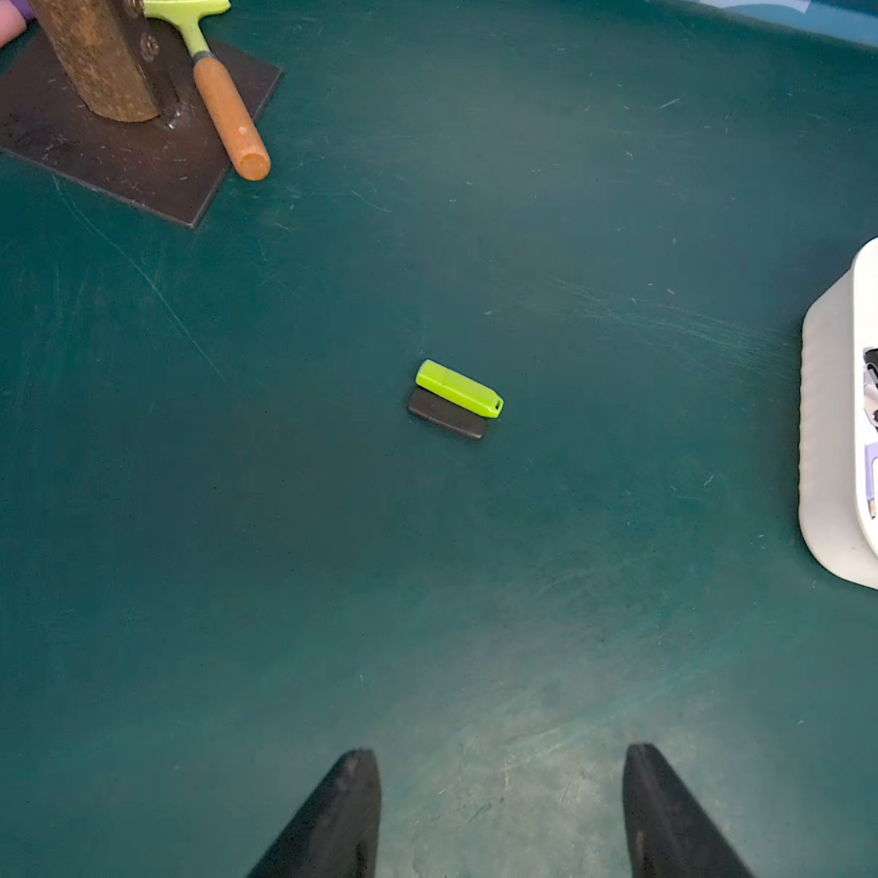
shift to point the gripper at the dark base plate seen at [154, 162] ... Left: 22.8 cm / up: 10.5 cm
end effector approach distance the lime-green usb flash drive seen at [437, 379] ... 23.3 cm
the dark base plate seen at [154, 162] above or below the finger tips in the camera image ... Above
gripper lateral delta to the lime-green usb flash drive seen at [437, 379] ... Left: 4.3 cm
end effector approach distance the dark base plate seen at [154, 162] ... 30.3 cm
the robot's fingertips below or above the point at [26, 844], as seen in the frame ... Above
